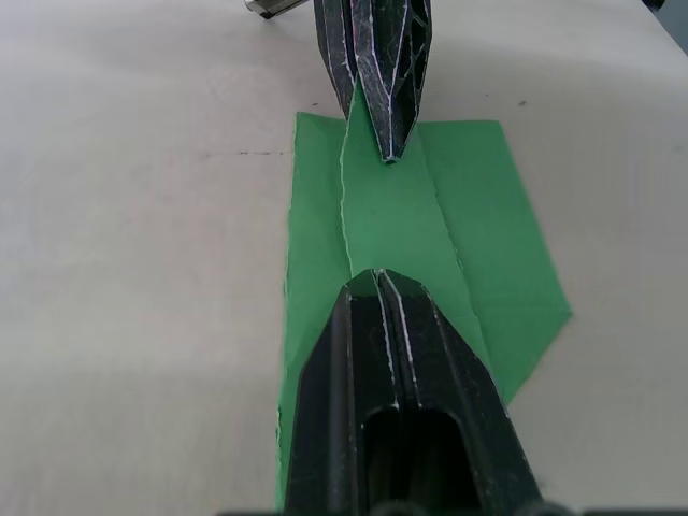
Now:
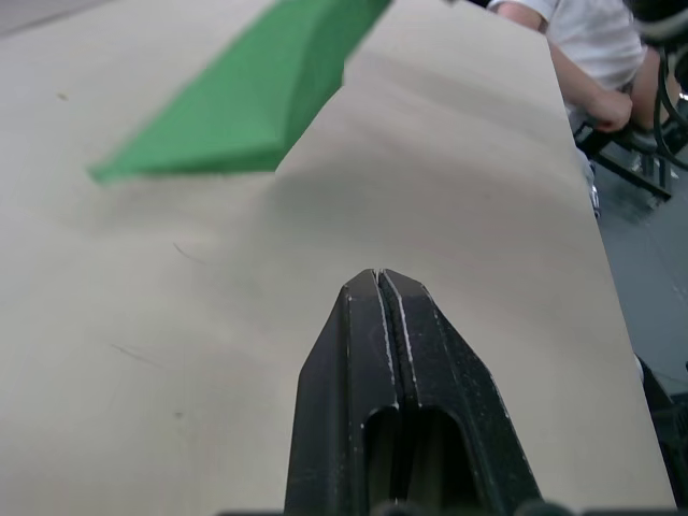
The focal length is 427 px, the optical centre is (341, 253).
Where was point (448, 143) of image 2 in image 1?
hidden
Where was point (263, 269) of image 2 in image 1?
[147, 435]
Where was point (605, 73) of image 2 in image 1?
out of view
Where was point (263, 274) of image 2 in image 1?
[150, 450]
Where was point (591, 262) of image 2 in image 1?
out of view
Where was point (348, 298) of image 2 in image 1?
on the gripper
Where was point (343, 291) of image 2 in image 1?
on the gripper
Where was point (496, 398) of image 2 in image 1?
on the gripper
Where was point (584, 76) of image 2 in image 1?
out of view
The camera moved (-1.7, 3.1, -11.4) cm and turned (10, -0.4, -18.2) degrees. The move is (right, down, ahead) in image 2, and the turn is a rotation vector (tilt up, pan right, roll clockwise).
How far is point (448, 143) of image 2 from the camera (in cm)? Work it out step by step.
Match in image 1: hidden, so can't triangulate
Depth: about 32.3 cm
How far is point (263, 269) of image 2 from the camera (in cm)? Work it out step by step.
Match in image 1: (147, 435)
Lens distortion: small
Corrected for the turn = (147, 435) rotated by (-10, 0.4, 18.2) degrees = (72, 451)
Shift in x = 72 - 263 = -191 px
Pixels from centre = 72 - 341 = -269 px
Depth = (focal length * move right - pixels from centre * move ahead) / shift = (427 * (-1.7) - (-269) * (-11.4)) / (-191) = (-725.9 - 3066.6) / (-191) = -3792.5 / (-191) = 19.9 cm
